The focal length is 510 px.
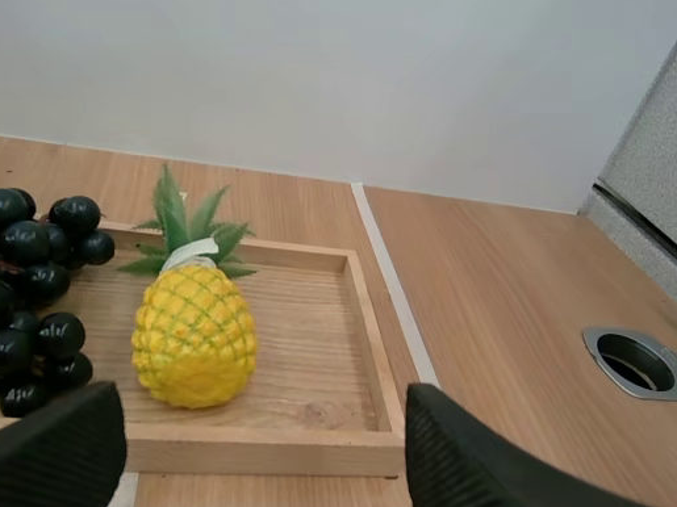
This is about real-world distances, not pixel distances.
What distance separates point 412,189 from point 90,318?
0.344 metres

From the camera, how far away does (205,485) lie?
0.731 feet

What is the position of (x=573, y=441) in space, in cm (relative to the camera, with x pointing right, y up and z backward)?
(13.7, -11.0, -29.7)

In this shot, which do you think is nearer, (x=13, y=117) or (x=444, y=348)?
(x=444, y=348)

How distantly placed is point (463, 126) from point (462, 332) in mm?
229

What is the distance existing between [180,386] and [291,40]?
316 mm

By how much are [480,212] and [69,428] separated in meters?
0.482

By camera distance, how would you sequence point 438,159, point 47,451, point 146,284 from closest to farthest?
point 47,451
point 146,284
point 438,159

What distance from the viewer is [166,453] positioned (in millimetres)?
216

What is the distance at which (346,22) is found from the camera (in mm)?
426

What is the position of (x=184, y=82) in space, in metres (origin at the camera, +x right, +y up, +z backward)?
(-0.131, 0.146, -0.432)

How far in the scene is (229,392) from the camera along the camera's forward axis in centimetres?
23.4

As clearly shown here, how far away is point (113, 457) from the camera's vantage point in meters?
0.106

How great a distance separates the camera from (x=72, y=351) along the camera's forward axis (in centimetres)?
22.2

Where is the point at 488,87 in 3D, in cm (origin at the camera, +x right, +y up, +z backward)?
(13.9, 15.4, -47.8)

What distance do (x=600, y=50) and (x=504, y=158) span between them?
12.5 cm

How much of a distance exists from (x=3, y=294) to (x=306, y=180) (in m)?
0.315

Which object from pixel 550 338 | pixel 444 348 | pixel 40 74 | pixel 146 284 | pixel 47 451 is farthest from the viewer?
pixel 40 74

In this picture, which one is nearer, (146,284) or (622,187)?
(146,284)

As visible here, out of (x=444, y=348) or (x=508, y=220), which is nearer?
(x=444, y=348)

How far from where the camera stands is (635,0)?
454 millimetres

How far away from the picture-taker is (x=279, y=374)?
276mm

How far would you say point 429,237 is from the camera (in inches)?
18.03
